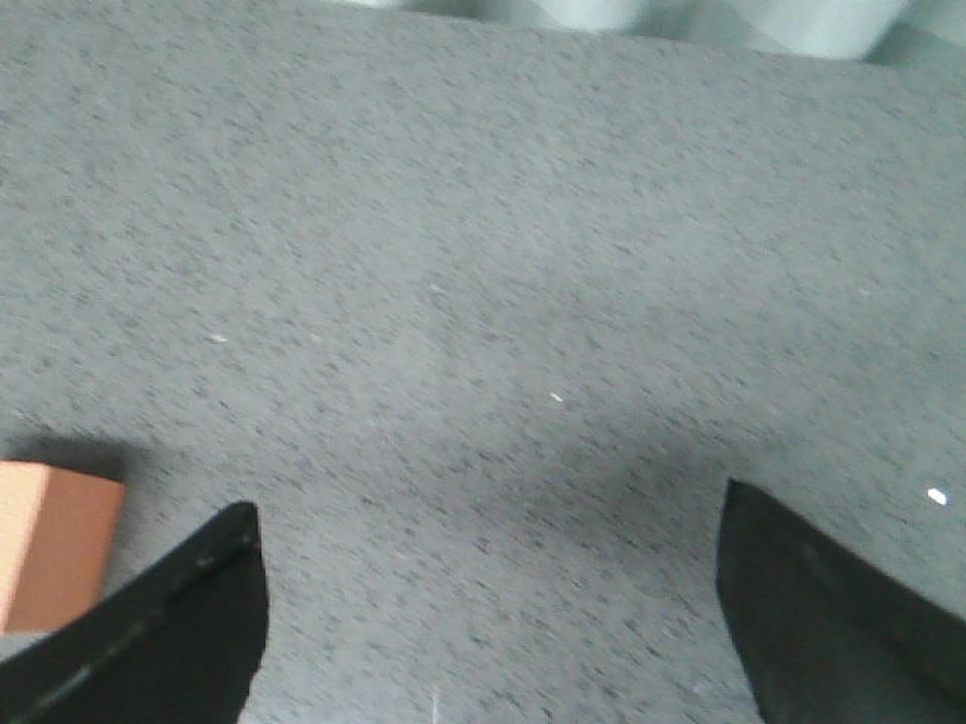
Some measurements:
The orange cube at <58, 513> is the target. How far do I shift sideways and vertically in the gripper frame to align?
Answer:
left by 158 mm, then down by 84 mm
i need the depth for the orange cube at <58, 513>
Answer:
275 mm
